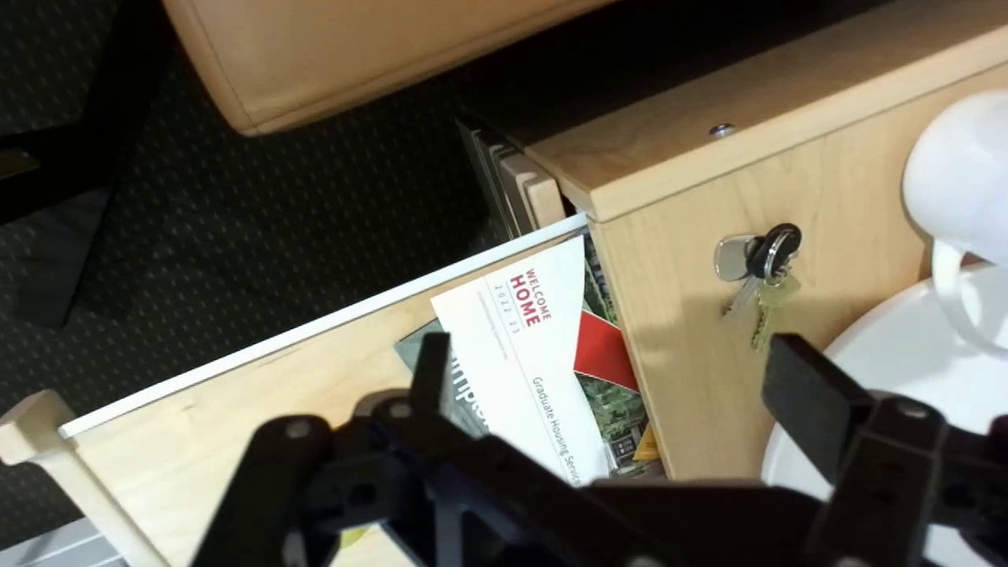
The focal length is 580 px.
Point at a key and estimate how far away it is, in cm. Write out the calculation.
Position in the image: (782, 286)
Edges: (754, 332), (789, 269)
Apparent size = √((789 − 754)² + (332 − 269)²) = 72 px
Physical size ≈ 4.2 cm
Depth = focal length × physical size ÷ apparent size = 580 × 4.2 ÷ 72 = 33.8 cm
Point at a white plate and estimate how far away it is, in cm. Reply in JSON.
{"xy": [901, 351], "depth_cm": 36.1}
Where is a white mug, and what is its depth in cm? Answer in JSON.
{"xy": [957, 166], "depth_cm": 27.8}
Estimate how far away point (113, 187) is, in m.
0.90
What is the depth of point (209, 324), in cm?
107.1
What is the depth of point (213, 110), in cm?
93.7
